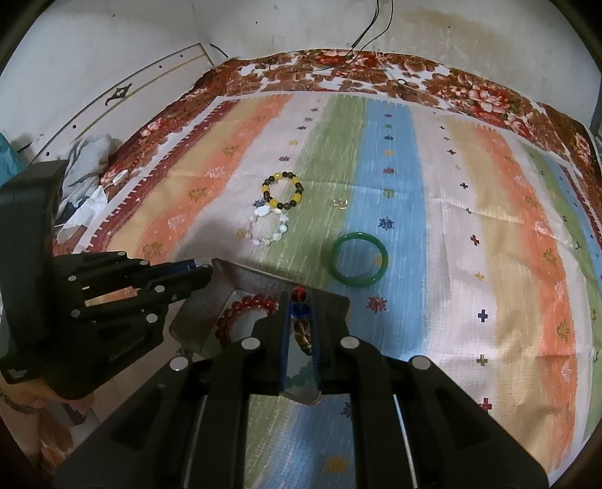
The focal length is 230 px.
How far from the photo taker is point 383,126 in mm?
454

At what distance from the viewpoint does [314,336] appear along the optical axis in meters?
0.084

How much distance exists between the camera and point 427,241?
27.9cm

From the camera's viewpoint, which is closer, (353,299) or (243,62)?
(353,299)

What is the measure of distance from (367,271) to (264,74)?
89.3 centimetres

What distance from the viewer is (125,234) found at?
1.134ft

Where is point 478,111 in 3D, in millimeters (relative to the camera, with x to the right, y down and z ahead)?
(609, -456, 520)

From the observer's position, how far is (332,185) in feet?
1.172

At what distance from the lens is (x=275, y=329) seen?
8.6 centimetres

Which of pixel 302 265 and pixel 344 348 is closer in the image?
pixel 344 348

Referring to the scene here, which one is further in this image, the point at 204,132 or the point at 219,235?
the point at 204,132

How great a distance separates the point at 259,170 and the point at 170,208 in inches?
7.10

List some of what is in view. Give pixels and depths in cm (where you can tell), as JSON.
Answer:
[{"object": "red bead bracelet", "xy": [241, 312]}, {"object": "tray", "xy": [331, 301], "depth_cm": 18.9}]

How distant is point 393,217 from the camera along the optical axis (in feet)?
1.011

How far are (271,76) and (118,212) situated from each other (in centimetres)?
73.7

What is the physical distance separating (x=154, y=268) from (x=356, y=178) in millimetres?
321

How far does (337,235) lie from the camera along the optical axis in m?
0.302

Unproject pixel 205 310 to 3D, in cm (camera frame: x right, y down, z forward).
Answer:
(-10.0, 7.0, 22.0)
